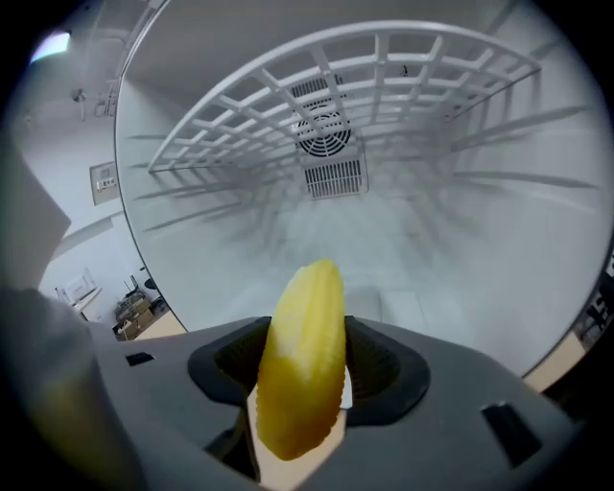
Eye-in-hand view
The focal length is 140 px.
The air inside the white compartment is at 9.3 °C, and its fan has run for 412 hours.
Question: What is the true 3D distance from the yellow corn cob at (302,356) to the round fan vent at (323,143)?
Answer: 24.4 cm.

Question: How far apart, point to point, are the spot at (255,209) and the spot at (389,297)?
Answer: 29.1 cm.

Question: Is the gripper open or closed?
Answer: Closed around an object.

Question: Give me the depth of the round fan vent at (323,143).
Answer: 18.7 cm.

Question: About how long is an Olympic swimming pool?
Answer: 50 metres

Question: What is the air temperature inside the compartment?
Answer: 9.3 °C

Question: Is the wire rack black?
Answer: No, the rack is white.

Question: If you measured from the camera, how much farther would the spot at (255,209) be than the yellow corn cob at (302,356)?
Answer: 21.1 cm.

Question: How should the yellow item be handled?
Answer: Hold it gently but firmly around the middle so it isn't crushed or dropped.

